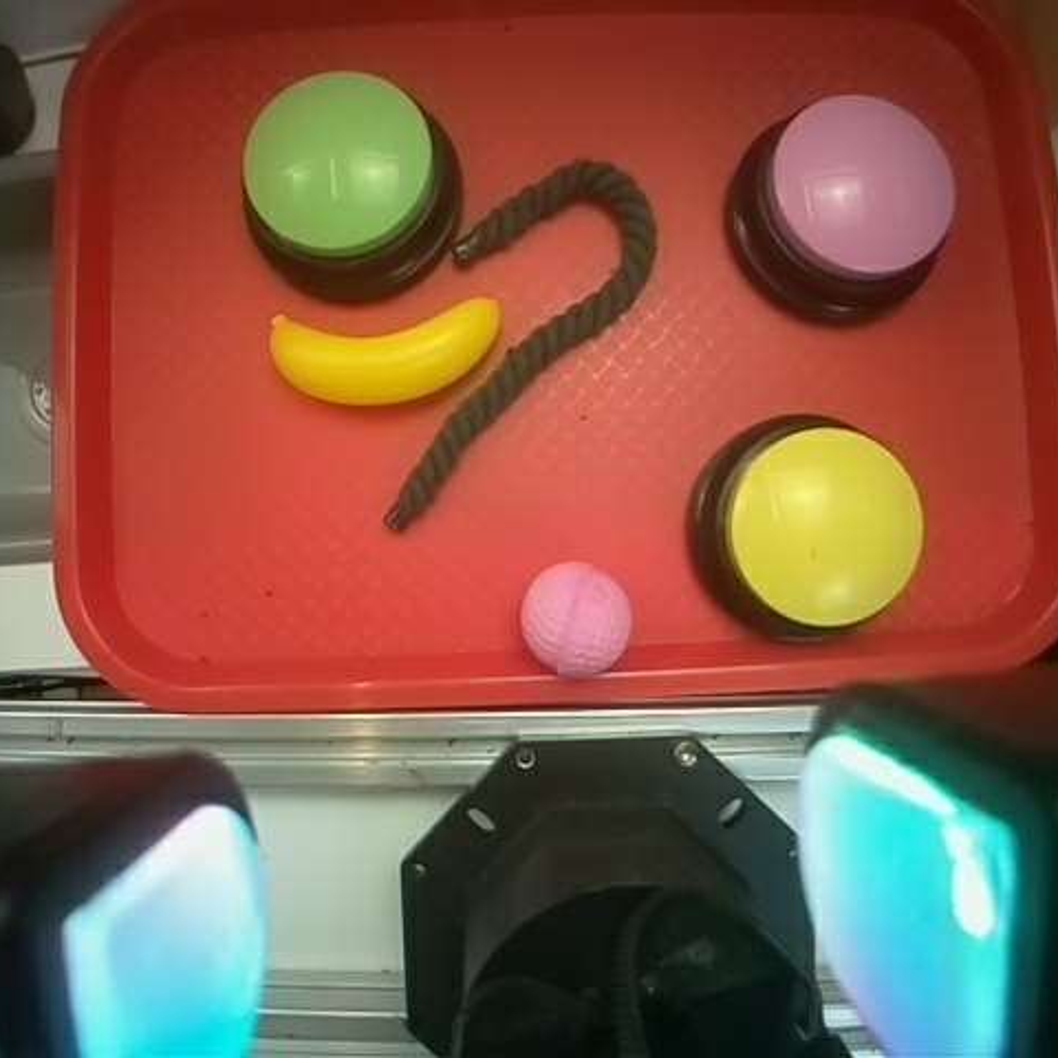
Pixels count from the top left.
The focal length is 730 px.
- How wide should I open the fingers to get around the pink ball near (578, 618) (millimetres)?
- Roughly 40 mm.
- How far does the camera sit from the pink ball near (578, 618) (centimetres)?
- It's 25.8 cm away.
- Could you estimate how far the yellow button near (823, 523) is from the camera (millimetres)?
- 253 mm from the camera.
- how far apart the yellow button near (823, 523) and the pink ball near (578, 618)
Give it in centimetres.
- It comes to 9.2 cm.
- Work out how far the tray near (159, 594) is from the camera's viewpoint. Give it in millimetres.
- Its depth is about 287 mm.
